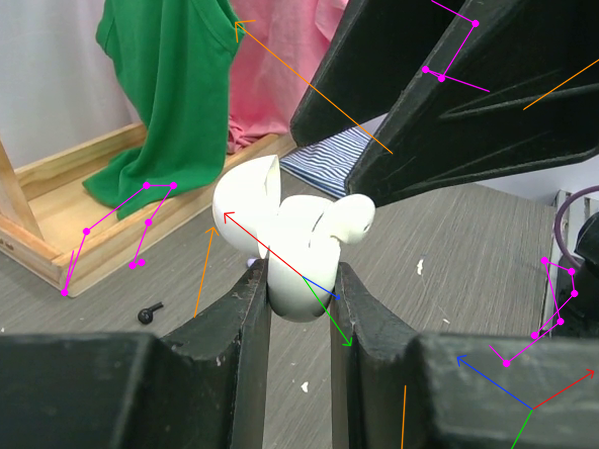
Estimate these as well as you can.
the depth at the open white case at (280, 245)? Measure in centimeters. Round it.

11 centimeters

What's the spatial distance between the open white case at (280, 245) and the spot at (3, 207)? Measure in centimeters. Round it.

49 centimeters

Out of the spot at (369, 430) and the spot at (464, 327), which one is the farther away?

the spot at (464, 327)

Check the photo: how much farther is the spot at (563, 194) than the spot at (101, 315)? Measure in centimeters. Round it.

26 centimeters

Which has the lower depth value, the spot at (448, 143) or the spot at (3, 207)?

the spot at (448, 143)

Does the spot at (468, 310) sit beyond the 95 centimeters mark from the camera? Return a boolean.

false

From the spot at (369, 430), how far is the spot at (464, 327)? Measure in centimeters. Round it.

43 centimeters

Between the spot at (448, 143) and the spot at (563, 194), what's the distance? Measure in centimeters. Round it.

71 centimeters

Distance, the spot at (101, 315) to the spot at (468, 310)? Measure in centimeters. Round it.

42 centimeters

